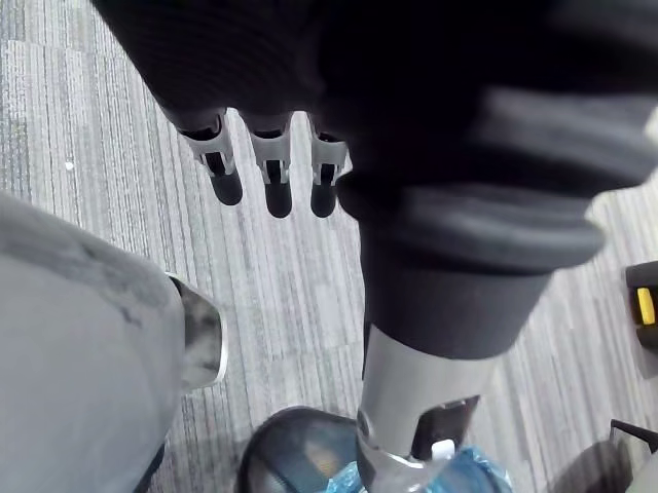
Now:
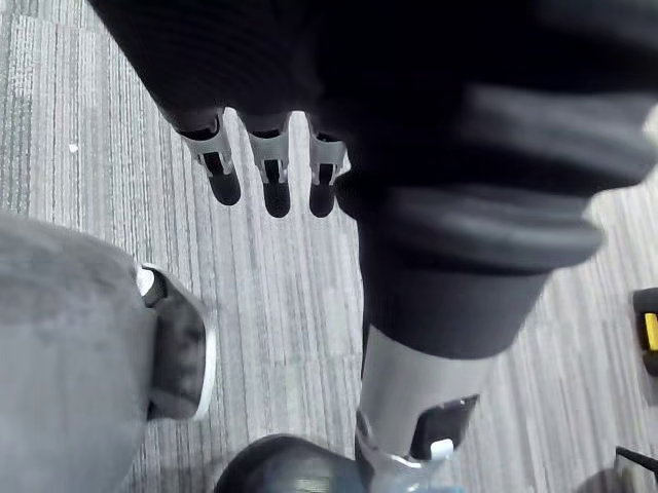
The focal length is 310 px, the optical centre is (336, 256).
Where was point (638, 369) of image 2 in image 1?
[632, 343]
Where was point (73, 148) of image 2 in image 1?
[69, 166]
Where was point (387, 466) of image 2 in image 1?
moved
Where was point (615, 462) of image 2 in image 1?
[610, 435]
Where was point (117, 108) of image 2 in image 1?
[108, 124]
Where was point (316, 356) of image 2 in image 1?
[311, 349]
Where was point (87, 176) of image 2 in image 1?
[85, 192]
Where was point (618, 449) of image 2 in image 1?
[613, 422]
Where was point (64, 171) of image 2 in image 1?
[62, 188]
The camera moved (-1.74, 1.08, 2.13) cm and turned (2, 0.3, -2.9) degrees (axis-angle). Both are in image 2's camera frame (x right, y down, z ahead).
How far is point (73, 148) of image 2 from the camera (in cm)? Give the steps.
Same point in image 1: (69, 166)
Lens distortion: small
With the camera's turn undone = (69, 166) rotated by (-2, -0.3, 2.9) degrees = (74, 164)
Parallax in y = 164 - 148 = 16 px
Pixels from centre = 164 - 256 = -92 px
Depth = (focal length * move down - pixels from centre * move ahead) / parallax = (310 * 1.08 - (-92) * 2.13) / 16 = (334.8 - (-195.96)) / 16 = 530.76 / 16 = 33.2 cm
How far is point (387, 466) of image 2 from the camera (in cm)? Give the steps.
Same point in image 1: it moved, so can't triangulate
Estimated depth ~ 9.8 cm
